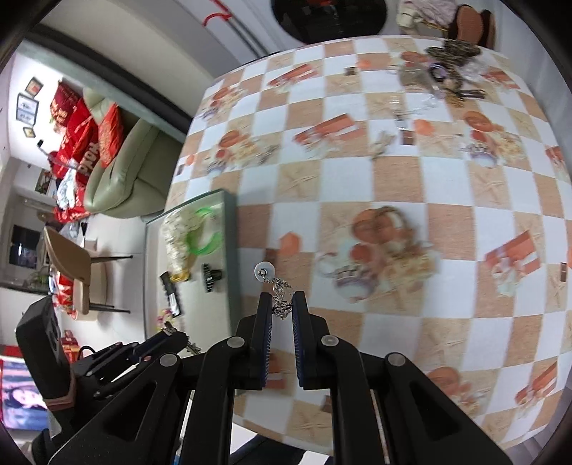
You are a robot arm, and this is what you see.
Query: What distance separates pixel 370,99 from the camera? [mm]
Result: The camera sees pixel 370,99 at a depth of 263 mm.
Query: Depth estimate for pixel 241,403, please. [mm]
Result: Pixel 241,403 appears at a camera distance of 257 mm.
Query: Please tell me the depth of pixel 243,105 as seen from the camera. [mm]
Result: Pixel 243,105 has a depth from the camera of 379 mm.
Query: So how far away from us is pixel 101,282 in this picture? [mm]
Result: By my estimate, pixel 101,282 is 1615 mm from the camera.
Query: How far apart, point to point, are pixel 241,403 and pixel 144,221? [mm]
Result: Measured in 3D, the distance from pixel 241,403 to pixel 144,221 is 1625 mm.
Query: Give me the direct distance from pixel 101,282 to pixel 370,99. [mm]
Result: From pixel 101,282 to pixel 370,99 it is 2406 mm.
